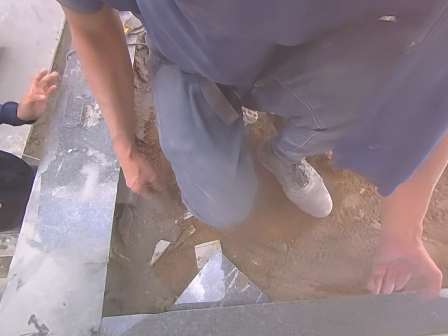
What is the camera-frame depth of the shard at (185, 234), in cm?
62.0
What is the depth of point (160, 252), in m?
0.599
